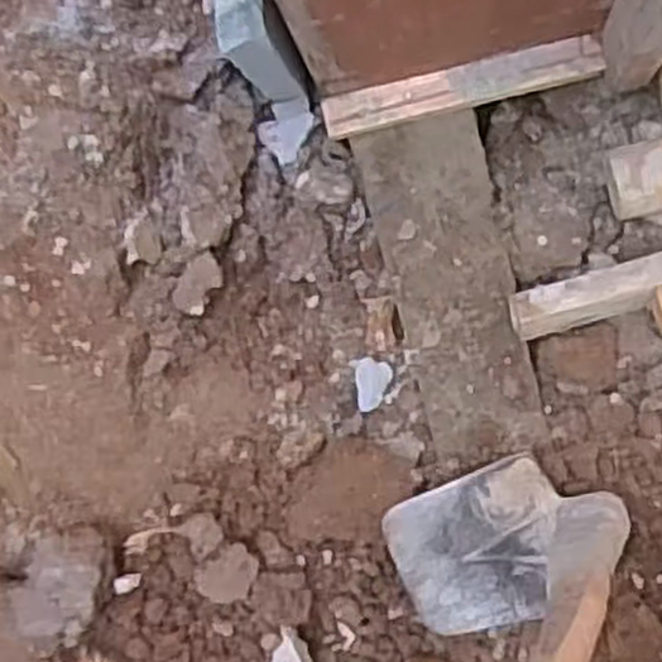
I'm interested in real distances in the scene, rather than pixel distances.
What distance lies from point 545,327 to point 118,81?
1.507 feet

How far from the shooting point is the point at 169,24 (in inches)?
35.42

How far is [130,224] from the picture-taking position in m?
0.932

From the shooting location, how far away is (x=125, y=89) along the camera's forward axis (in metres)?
0.899

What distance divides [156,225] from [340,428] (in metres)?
0.273

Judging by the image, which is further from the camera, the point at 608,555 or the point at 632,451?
the point at 632,451

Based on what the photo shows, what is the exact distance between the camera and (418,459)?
1.011 meters

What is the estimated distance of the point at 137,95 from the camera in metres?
0.906

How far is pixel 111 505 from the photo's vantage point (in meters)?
0.958

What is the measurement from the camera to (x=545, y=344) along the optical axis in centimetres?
97.2

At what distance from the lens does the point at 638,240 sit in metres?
1.002

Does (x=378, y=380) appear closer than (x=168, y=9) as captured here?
No

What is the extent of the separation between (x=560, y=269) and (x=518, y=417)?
161mm

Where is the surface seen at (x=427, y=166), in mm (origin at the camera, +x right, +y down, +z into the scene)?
(100, -170, 991)

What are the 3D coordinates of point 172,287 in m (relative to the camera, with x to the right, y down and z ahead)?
(-0.147, -0.041, 0.935)

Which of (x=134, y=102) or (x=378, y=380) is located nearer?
(x=134, y=102)

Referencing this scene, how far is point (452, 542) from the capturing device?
0.952 meters

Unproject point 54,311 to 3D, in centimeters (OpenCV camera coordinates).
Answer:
(-24.7, -1.8, 91.2)

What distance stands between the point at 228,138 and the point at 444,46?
224 mm

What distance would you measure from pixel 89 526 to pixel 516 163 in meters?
0.565

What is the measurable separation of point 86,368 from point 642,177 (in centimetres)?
55.3
